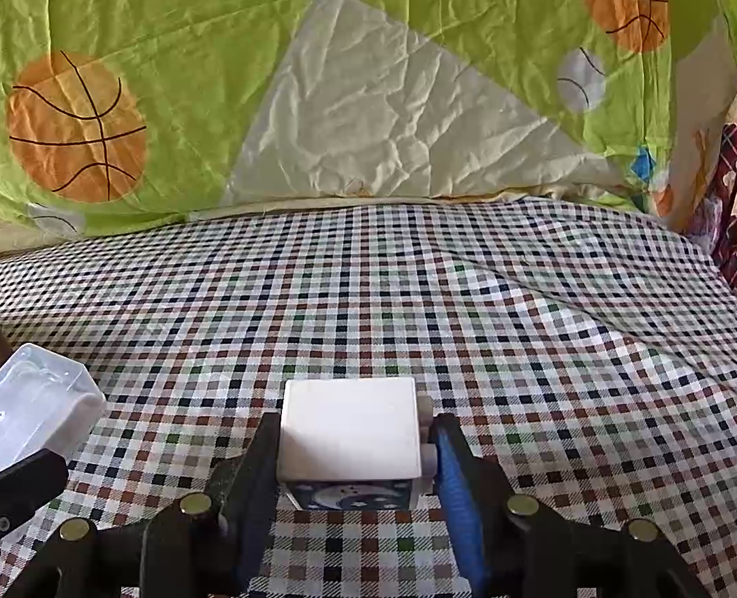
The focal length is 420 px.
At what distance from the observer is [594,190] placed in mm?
394

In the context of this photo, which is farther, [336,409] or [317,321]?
[317,321]

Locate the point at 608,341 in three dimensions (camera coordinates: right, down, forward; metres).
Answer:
(0.148, 0.025, 0.227)

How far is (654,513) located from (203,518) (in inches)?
7.09

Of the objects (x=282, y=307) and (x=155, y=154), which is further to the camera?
(x=155, y=154)

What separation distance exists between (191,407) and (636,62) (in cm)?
49.1

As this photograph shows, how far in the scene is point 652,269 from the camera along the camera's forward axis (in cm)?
30.0

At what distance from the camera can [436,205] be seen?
39.2 centimetres

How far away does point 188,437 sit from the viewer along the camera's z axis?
0.18m

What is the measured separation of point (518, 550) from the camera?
0.212ft

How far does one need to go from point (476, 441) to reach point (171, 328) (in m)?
0.20

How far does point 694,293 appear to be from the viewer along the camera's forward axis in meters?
0.27

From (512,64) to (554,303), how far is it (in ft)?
0.75

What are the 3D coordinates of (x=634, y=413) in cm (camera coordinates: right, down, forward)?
(14.2, 5.9, 18.4)

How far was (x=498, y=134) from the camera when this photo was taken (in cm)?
35.9

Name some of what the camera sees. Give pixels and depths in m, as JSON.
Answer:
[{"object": "checked cloth", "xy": [556, 392], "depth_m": 0.201}, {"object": "white toy block", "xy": [348, 437], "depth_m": 0.105}]

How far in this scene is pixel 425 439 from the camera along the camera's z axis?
11.0cm

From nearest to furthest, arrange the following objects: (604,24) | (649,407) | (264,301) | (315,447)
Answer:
1. (315,447)
2. (649,407)
3. (264,301)
4. (604,24)
